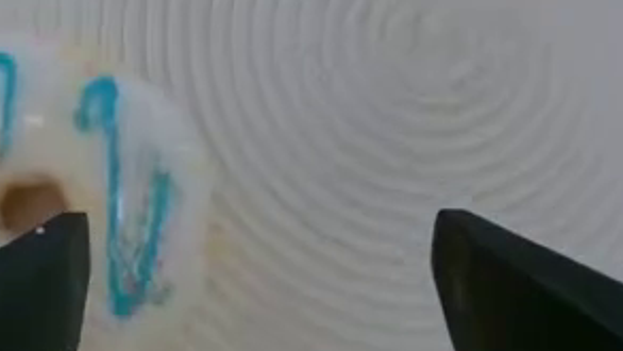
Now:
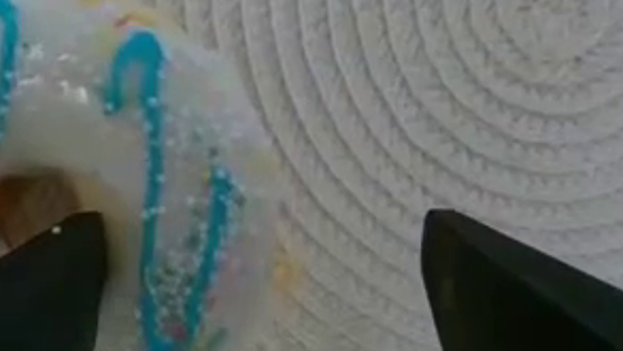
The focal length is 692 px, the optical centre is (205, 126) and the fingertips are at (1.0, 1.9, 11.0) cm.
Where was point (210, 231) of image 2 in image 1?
[155, 213]
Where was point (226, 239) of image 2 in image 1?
[167, 218]
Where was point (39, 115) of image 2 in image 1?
[32, 136]
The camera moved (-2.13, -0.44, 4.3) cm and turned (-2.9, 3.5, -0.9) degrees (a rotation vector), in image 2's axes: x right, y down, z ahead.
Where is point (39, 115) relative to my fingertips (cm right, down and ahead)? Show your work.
Same point in image 1: (32, 136)
Lens distortion: small
Without the rotation = (32, 136) rotated by (2.9, -3.5, 0.9) degrees = (-14, 98)
Shift in x = -14 - 39 = -53 px
Pixels from centre = -14 - 205 = -219 px
Depth = (focal length * move right - pixels from centre * move ahead) / shift = (692 * (-2.13) - (-219) * 4.3) / (-53) = (-1473.96 - (-941.7)) / (-53) = -532.26 / (-53) = 10.0 cm
Right of the camera = (x - centre x) * depth / focal length = (39 - 205) * 10.0 / 692 = -2.4 cm
Down from the camera = (y - centre y) * depth / focal length = (115 - 126) * 10.0 / 692 = -0.2 cm
From the fingertips = (right, down, depth) - fingertips = (-2.4, -0.2, 10.0) - (1.0, 1.9, 11.0) = (-3.4, -2.1, -1.0) cm
If I closed now, would that point be between the fingertips? no
